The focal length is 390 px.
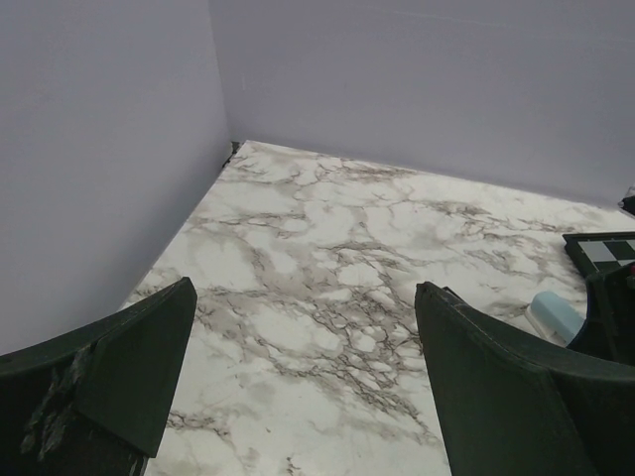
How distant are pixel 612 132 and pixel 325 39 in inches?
17.06

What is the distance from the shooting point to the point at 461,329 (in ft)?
0.33

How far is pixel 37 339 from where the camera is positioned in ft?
1.29

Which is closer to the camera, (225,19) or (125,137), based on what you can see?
(125,137)

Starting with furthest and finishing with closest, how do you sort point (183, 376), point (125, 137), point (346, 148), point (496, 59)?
point (346, 148)
point (496, 59)
point (125, 137)
point (183, 376)

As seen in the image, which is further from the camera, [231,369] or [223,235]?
[223,235]

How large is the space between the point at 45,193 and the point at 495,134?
595 millimetres

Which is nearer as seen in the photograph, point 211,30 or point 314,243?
point 314,243

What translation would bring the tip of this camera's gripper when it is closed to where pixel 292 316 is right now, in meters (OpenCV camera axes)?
(-0.027, 0.070, 0.316)

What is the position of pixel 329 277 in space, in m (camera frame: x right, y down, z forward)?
(0.013, 0.045, 0.508)

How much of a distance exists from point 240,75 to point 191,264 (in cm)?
33.5

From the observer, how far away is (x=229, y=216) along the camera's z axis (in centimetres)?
58.0

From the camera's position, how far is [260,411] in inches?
15.33

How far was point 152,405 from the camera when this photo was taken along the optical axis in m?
0.11

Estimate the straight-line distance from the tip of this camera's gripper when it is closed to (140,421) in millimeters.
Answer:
69

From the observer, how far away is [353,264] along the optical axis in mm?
523

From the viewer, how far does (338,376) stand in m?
0.42

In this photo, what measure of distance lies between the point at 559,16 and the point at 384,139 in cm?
28.0

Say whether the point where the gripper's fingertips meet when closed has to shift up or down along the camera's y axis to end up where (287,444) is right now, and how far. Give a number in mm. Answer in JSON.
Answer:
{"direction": "down", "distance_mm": 174}

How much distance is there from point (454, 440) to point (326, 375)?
0.32 m

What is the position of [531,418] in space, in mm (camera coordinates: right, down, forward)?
(38, 32, 69)

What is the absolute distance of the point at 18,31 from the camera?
0.32 m

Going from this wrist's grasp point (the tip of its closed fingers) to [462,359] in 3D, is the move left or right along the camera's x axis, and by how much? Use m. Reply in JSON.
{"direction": "right", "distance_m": 0.044}

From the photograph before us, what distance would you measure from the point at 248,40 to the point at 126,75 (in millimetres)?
229

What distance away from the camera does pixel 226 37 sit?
606 millimetres

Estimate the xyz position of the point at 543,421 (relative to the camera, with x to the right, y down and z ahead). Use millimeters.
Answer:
(38, 31, 65)

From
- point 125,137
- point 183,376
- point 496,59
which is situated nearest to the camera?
point 183,376
